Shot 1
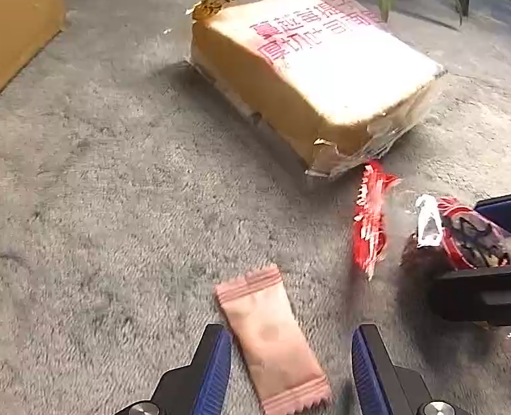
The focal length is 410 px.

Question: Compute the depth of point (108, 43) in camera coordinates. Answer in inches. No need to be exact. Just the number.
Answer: 9

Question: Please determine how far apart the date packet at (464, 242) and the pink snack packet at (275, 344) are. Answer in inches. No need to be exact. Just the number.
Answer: 3

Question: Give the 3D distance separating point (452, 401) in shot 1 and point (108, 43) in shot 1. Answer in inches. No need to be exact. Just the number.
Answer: 10

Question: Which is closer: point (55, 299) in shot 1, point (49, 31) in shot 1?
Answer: point (55, 299) in shot 1

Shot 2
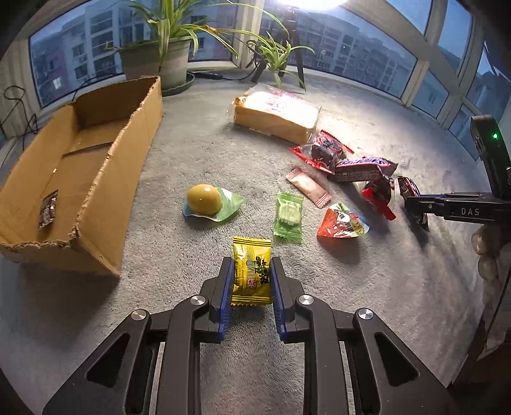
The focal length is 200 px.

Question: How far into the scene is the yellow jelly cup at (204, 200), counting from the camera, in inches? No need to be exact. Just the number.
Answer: 6

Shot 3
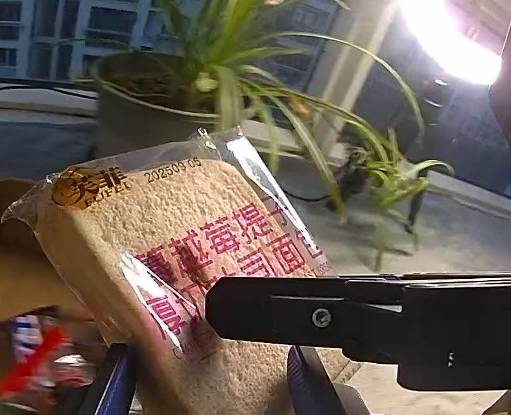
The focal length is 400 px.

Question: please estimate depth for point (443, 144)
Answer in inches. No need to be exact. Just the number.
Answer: 26

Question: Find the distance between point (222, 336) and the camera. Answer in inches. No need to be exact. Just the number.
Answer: 4

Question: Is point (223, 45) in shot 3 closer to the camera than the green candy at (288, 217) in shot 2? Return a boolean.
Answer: False

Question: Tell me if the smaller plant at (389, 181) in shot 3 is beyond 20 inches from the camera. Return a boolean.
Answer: False

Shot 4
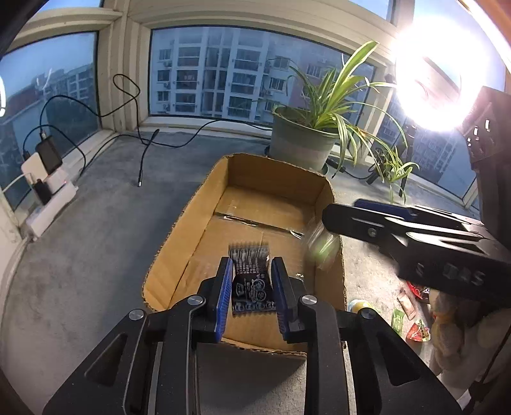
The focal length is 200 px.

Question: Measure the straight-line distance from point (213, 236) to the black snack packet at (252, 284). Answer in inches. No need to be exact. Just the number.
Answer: 6

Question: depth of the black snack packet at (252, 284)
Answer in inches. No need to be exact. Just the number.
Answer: 4

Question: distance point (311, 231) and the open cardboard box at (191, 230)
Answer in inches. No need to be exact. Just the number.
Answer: 7

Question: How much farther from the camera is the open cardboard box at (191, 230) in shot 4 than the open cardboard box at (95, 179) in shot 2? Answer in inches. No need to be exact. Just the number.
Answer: 5

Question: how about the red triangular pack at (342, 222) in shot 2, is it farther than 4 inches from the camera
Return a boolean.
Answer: True

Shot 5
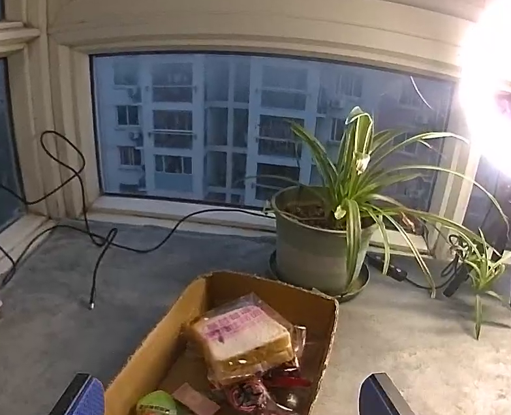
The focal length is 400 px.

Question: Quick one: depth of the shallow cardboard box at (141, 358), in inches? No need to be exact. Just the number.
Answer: 14

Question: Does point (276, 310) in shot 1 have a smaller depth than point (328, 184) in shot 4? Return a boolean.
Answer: True

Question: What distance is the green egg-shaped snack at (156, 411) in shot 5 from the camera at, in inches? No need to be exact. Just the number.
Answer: 13

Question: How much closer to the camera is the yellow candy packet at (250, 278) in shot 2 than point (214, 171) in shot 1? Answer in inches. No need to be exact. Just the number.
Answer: 2

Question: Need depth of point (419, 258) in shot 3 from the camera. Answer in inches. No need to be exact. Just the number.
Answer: 19

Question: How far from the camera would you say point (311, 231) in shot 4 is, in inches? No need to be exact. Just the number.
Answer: 11

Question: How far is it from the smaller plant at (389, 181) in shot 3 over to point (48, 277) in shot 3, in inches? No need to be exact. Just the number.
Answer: 13

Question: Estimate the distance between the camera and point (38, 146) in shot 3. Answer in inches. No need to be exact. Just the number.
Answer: 16

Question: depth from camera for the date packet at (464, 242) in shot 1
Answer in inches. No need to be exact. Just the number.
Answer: 5

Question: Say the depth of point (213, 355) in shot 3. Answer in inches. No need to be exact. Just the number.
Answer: 4

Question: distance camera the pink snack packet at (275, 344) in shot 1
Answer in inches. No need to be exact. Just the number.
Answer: 5

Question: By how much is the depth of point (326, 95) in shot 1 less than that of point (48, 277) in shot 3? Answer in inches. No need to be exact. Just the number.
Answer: 4

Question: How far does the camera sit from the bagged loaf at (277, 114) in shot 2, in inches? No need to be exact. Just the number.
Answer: 9

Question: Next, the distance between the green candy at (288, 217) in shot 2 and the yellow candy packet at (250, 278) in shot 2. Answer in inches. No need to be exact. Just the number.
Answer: 3

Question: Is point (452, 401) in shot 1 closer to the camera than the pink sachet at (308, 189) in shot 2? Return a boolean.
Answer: True

